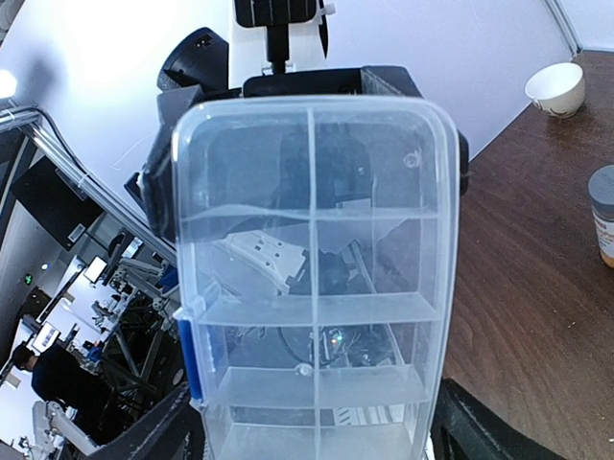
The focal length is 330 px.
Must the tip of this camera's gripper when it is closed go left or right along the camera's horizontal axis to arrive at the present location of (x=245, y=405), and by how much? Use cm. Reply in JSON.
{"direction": "left", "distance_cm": 1.9}

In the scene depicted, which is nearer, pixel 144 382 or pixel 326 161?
pixel 326 161

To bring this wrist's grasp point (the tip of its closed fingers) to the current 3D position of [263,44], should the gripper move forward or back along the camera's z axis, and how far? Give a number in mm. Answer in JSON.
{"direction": "forward", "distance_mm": 46}

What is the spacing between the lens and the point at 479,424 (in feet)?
0.210

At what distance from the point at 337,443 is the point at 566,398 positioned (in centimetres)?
29.0

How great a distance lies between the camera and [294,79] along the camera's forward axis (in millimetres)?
129

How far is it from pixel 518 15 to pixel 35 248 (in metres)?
4.409

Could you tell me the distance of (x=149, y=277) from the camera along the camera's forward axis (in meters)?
1.170

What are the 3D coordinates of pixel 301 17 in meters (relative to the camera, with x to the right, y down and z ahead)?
(-0.004, -0.090, 0.119)

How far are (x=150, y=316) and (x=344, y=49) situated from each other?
4.202 m

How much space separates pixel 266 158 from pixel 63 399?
2785 mm

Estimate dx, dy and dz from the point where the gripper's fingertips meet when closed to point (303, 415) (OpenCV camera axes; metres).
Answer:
(-0.004, -0.005, -0.016)

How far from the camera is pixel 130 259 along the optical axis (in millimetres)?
1144

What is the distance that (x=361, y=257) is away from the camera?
74 mm

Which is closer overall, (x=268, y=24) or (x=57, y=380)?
(x=268, y=24)

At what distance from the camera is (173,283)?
0.893m

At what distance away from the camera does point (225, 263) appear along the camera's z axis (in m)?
0.074

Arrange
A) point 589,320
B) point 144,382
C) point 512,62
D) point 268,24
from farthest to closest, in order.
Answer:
point 144,382 → point 512,62 → point 589,320 → point 268,24

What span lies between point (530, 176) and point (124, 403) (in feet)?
10.973

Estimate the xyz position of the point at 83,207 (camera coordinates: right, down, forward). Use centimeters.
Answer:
(-52.8, -4.6, 62.7)

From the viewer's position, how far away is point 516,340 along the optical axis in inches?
11.78

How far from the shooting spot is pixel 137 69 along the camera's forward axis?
1.614 ft

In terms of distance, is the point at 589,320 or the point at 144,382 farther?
the point at 144,382

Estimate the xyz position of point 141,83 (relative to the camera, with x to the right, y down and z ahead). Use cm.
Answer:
(-31.4, -26.5, 50.5)

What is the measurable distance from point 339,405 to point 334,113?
0.069 metres

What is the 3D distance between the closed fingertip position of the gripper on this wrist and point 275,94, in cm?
11.8

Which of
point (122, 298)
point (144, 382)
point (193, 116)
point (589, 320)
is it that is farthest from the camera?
point (122, 298)
